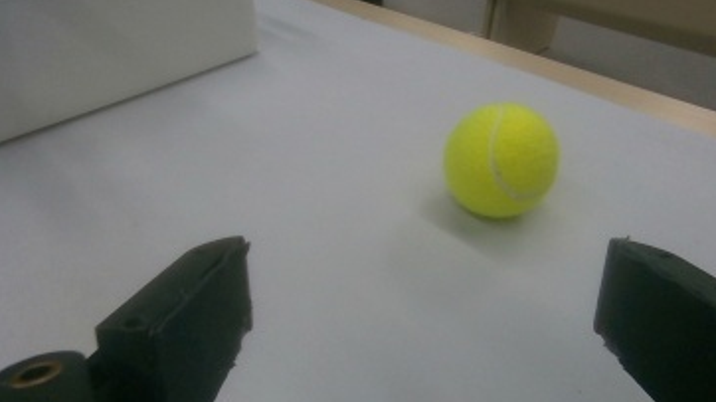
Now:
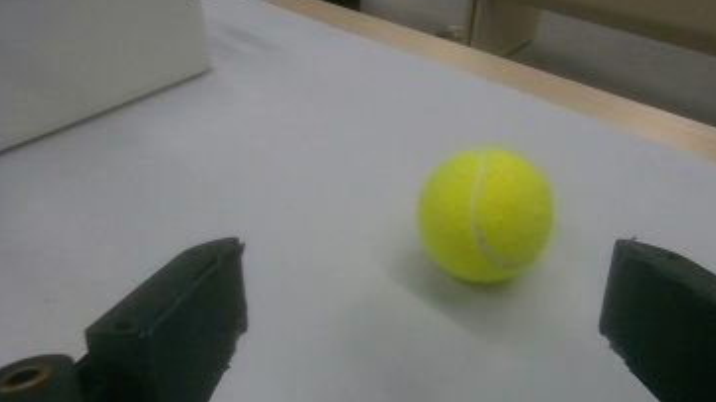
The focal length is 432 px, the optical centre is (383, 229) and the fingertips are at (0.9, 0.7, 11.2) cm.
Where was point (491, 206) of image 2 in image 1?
[506, 145]
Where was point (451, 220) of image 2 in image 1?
[473, 158]
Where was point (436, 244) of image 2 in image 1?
[458, 182]
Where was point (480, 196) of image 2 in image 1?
[498, 138]
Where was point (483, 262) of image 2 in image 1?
[499, 194]
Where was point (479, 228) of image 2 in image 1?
[496, 164]
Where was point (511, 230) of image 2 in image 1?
[523, 166]
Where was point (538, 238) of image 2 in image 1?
[546, 175]
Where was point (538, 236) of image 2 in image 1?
[546, 173]
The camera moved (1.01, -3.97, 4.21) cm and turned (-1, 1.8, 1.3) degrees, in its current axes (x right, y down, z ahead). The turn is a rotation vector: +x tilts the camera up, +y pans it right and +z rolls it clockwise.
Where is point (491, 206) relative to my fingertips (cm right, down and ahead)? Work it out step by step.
Same point in image 1: (506, 145)
Lens distortion: small
Without the rotation = (506, 145) rotated by (1, -1.8, -1.3) degrees = (490, 135)
Disparity in y = 135 − 206 = -71 px
Pixels from centre = 135 − 229 = -94 px
Depth = (focal length × move down − pixels from centre × move ahead) / disparity = (432 × (-3.97) − (-94) × 4.21) / (-71) = (-1715.04 − (-395.74)) / (-71) = -1319.3 / (-71) = 18.6 cm
Right of the camera = (x − centre x) × depth / focal length = (491 − 383) × 18.6 / 432 = 4.7 cm
Down from the camera = (y − centre y) × depth / focal length = (206 − 229) × 18.6 / 432 = -1.0 cm
Offset = (right, down, depth) − fingertips = (4.7, -1.0, 18.6) − (0.9, 0.7, 11.2) = (3.8, -1.7, 7.4) cm
Would the fingertips close on that exact spot? no
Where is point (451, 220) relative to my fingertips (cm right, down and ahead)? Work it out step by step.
Same point in image 1: (473, 158)
Lens distortion: small
Without the rotation = (473, 158) rotated by (1, -1.8, -1.3) degrees = (457, 149)
Disparity in y = 149 − 220 = -71 px
Pixels from centre = 149 − 229 = -80 px
Depth = (focal length × move down − pixels from centre × move ahead) / disparity = (432 × (-3.97) − (-80) × 4.21) / (-71) = (-1715.04 − (-336.8)) / (-71) = -1378.24 / (-71) = 19.4 cm
Right of the camera = (x − centre x) × depth / focal length = (451 − 383) × 19.4 / 432 = 3.1 cm
Down from the camera = (y − centre y) × depth / focal length = (220 − 229) × 19.4 / 432 = -0.4 cm
Offset = (right, down, depth) − fingertips = (3.1, -0.4, 19.4) − (0.9, 0.7, 11.2) = (2.2, -1.1, 8.2) cm
Would the fingertips close on that exact spot? no
